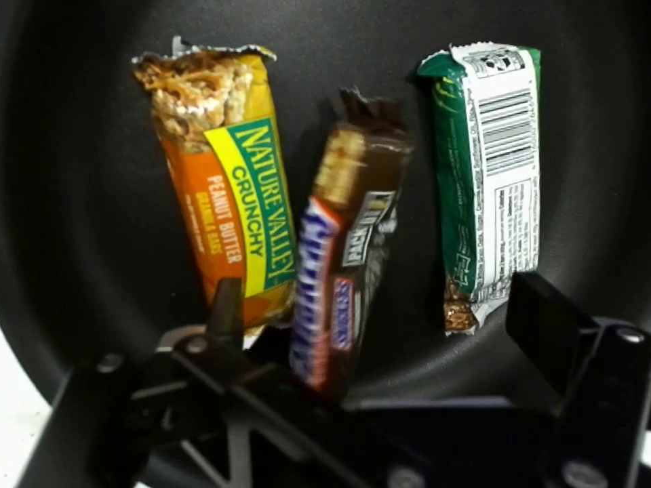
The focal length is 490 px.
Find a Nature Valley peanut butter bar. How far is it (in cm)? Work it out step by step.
Pixel: (205, 83)
Edges: (198, 46), (284, 312)
Size in the image = √((284 - 198)² + (312 - 46)²) = 280 px
Actual size ≈ 10.8 cm
Distance from the camera = focal length × actual size / size in the image = 490 × 10.8 / 280 = 18.9 cm
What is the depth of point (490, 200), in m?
0.212
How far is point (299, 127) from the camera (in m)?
0.207
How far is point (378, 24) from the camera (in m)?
0.202
